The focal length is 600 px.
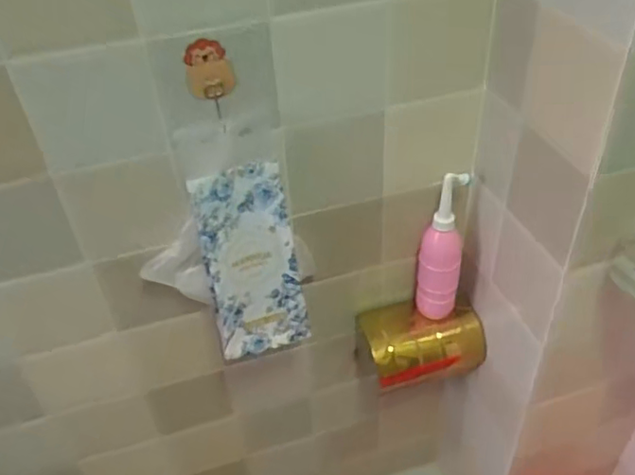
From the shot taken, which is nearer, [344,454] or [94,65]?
[94,65]

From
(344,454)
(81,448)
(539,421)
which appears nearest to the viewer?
(539,421)

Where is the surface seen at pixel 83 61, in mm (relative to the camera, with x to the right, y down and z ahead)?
(-317, -239, 816)

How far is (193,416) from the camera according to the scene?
1.135 m

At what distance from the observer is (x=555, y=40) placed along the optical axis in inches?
27.63

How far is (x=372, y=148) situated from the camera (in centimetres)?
87.1

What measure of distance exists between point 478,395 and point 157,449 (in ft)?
2.070

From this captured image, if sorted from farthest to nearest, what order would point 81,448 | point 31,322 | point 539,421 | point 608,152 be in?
point 81,448
point 539,421
point 31,322
point 608,152

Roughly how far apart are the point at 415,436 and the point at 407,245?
0.595m

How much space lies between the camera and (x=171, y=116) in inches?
29.49

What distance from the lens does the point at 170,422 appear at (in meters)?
1.135

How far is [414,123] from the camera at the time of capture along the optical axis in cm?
86.8

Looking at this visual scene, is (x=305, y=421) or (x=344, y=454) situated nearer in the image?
(x=305, y=421)

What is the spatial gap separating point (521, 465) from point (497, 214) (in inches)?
19.26

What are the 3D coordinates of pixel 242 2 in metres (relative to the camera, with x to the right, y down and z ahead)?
(-0.087, -0.275, 0.705)

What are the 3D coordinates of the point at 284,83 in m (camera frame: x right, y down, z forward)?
(-0.042, -0.193, 0.757)

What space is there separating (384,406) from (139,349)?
56.7 cm

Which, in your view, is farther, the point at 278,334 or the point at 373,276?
the point at 373,276

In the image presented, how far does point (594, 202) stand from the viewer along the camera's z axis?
70.0 centimetres

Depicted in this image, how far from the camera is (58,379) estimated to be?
100.1 cm

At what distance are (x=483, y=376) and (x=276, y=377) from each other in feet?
1.246

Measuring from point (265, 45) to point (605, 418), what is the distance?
85.6cm

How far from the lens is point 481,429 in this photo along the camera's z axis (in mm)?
1194
